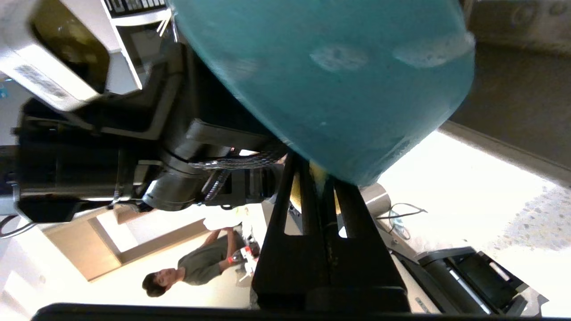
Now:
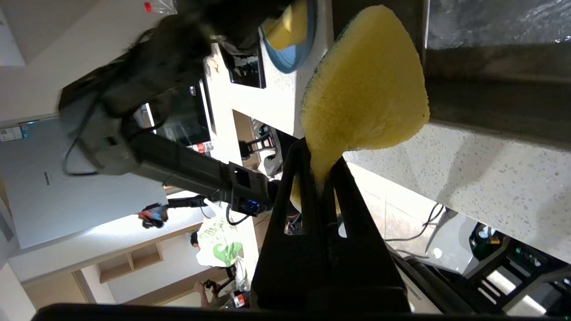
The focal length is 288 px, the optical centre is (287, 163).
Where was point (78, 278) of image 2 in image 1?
[94, 224]
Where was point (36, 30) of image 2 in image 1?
out of view
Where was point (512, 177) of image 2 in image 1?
out of view
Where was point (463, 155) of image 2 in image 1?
[536, 209]
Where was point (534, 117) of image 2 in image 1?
out of view
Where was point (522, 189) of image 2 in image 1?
out of view
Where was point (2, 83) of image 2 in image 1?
out of view
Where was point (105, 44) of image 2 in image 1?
out of view
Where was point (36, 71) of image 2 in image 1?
out of view
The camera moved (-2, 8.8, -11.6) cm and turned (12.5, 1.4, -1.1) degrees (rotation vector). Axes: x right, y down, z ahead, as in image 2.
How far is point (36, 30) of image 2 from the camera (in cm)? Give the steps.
Same point in image 1: out of view, so can't triangulate
Depth: about 133.9 cm
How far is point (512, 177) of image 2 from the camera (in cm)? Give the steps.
Same point in image 1: out of view, so can't triangulate
Depth: about 27.0 cm
